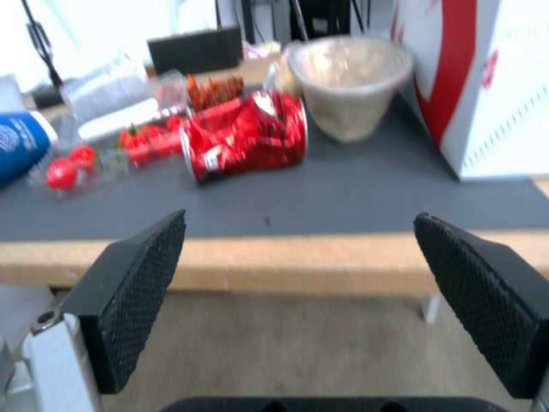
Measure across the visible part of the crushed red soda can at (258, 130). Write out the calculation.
True size ≈ 13.5 cm
Edges: (182, 145), (306, 122)
Size in pixels = √((306 - 182)² + (145 - 122)²) = 126 px
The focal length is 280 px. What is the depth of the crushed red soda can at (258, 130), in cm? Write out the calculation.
Distance = focal length × true size / size in pixels = 280 × 13.5 / 126 = 30.0 cm
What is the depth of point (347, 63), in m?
0.419
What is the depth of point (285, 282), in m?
0.223
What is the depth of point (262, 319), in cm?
112.3
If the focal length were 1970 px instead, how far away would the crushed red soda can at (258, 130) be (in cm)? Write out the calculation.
Distance = focal length × true size / size in pixels = 1970 × 13.5 / 126 = 211.1 cm
